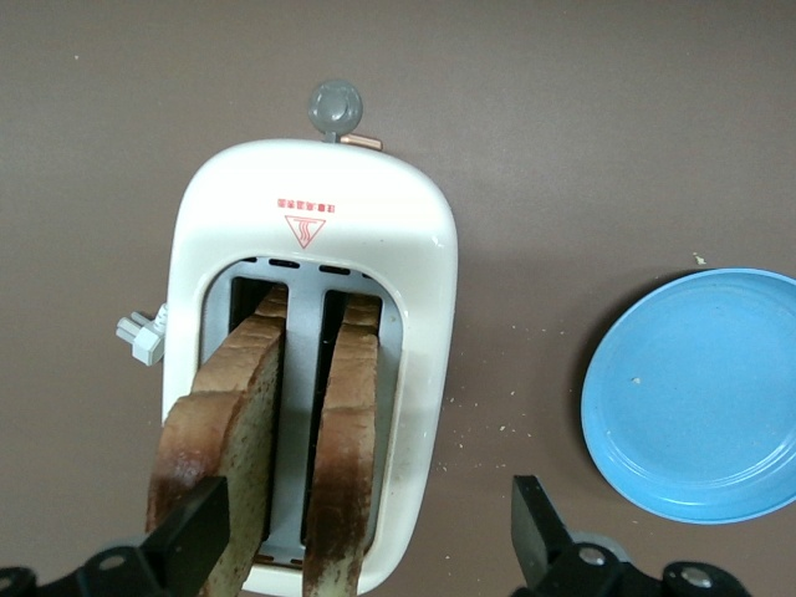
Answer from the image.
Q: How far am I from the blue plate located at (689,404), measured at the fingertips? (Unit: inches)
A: 12 inches
